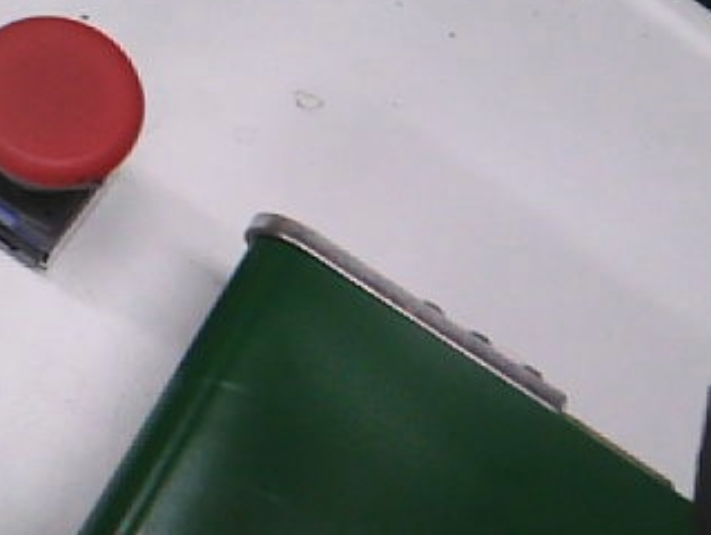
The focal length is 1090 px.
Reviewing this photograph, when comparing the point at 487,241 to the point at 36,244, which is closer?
the point at 36,244

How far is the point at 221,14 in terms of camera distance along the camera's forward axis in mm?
326

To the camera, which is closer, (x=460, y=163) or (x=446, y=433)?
(x=446, y=433)

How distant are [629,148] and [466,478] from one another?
0.160m

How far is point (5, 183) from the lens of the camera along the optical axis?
0.840ft

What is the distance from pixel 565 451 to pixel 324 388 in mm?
58

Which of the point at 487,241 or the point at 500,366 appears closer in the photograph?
the point at 500,366

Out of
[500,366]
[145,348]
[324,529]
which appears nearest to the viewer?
[324,529]

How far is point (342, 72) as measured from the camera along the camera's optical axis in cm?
33.4

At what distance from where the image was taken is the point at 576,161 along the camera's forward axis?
1.162 ft

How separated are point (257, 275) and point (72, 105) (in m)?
0.054

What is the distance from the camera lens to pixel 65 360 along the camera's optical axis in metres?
0.287

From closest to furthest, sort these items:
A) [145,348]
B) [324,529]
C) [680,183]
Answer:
1. [324,529]
2. [145,348]
3. [680,183]

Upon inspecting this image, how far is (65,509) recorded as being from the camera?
0.278 meters

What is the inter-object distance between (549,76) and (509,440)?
152 millimetres

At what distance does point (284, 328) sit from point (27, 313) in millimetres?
87

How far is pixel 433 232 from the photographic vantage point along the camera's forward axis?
0.331 metres

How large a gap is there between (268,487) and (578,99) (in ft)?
0.620

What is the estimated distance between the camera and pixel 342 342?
0.241 metres

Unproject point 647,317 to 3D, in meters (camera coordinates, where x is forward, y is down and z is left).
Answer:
(0.348, 0.016, -0.091)

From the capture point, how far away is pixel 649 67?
373 millimetres

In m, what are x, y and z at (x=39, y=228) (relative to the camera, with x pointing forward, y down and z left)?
(0.261, -0.009, 0.076)

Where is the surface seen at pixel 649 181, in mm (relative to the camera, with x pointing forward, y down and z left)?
(362, -28, -96)
